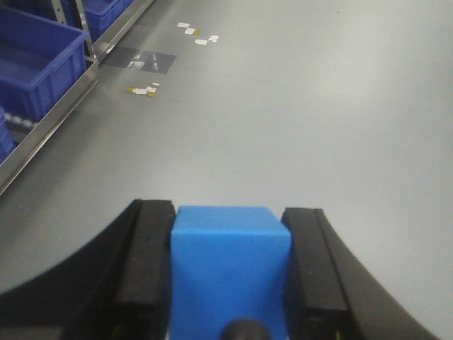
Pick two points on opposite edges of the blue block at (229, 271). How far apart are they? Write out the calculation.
Real span ≈ 3.7 cm
Edges: (229, 322), (231, 207)
Span in the image = sqrt((231 - 229)^2 + (322 - 207)^2) = 115 px
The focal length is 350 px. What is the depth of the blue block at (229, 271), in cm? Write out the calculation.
Distance from the camera = focal length * real span / span in the image = 350 * 3.7 / 115 = 11.3 cm
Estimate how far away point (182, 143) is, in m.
1.413
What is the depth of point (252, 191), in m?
1.257
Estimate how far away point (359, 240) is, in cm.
113.8
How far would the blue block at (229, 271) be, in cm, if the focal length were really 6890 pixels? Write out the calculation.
Distance from the camera = focal length * real span / span in the image = 6890 * 3.7 / 115 = 221.7 cm
